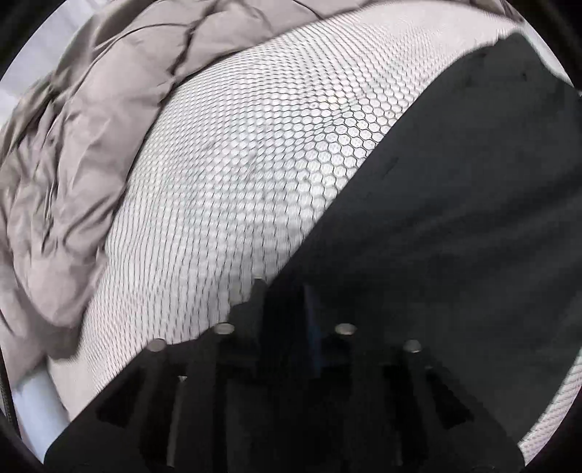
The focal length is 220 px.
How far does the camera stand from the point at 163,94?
0.319 metres

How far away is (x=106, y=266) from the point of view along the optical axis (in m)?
0.243

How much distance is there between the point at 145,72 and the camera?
0.277m

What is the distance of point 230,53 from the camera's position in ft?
1.070
